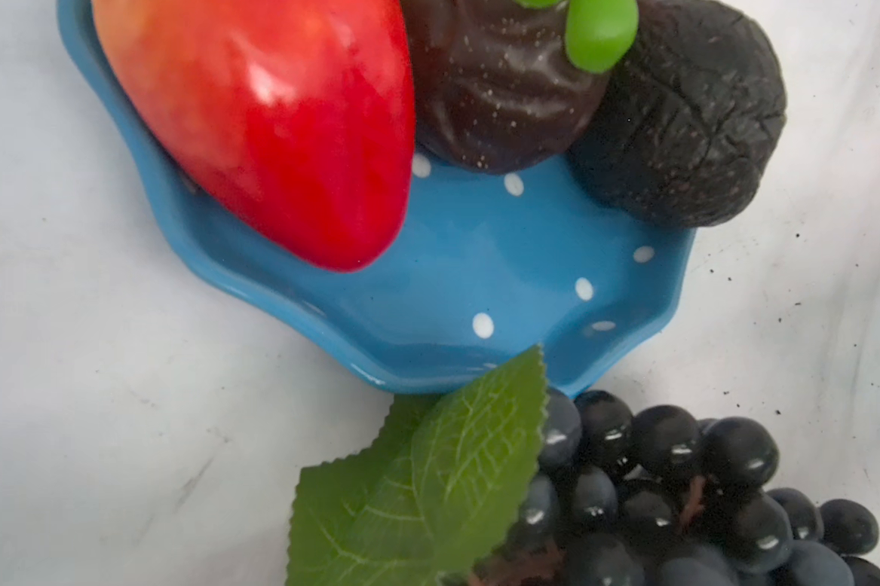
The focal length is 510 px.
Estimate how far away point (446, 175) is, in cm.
15.3
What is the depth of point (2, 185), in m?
0.113
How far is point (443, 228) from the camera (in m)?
0.149
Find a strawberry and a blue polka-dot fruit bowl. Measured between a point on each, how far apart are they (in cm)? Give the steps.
Strawberry: pixel (248, 11), depth ≈ 8.3 cm
Blue polka-dot fruit bowl: pixel (514, 266), depth ≈ 15.8 cm
Offset in the image plane ≈ 6.3 cm
Depth offset = 15.8 − 8.3 = 7.5 cm
Total distance = √(offset in the image plane² + depth offset²) = √(6.3² + 7.5²) = 9.8 cm
